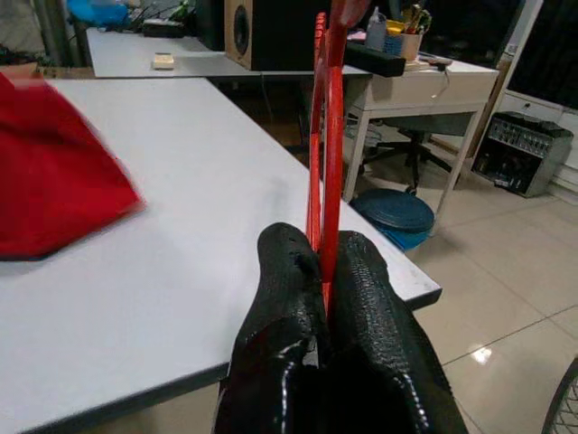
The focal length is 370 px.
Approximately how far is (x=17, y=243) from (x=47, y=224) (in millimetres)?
23

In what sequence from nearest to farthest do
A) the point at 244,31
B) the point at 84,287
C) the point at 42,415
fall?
the point at 42,415
the point at 84,287
the point at 244,31

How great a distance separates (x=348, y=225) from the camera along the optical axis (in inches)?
14.28

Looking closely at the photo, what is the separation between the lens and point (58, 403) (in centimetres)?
19.1

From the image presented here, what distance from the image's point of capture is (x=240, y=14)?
0.928 metres

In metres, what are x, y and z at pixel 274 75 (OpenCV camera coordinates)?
(-0.032, -0.345, 0.912)

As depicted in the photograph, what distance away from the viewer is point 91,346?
222 mm

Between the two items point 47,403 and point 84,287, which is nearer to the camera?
point 47,403

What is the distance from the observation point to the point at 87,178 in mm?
314

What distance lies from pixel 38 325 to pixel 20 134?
0.151 m

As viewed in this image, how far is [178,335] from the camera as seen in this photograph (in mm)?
234

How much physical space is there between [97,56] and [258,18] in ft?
1.425

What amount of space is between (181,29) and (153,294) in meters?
1.272

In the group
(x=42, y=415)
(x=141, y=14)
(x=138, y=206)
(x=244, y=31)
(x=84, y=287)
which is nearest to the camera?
(x=42, y=415)

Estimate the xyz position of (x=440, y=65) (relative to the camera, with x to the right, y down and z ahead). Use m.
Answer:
(0.476, -0.459, 1.129)

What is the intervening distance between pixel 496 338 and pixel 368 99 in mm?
816

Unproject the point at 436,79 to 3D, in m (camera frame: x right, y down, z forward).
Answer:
(0.458, -0.411, 1.114)

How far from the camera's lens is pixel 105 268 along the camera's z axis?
27.5 cm

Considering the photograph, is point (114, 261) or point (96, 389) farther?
point (114, 261)

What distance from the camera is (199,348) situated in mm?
227

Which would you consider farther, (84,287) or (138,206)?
(138,206)

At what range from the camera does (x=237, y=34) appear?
38.11 inches

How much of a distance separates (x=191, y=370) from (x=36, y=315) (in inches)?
4.31
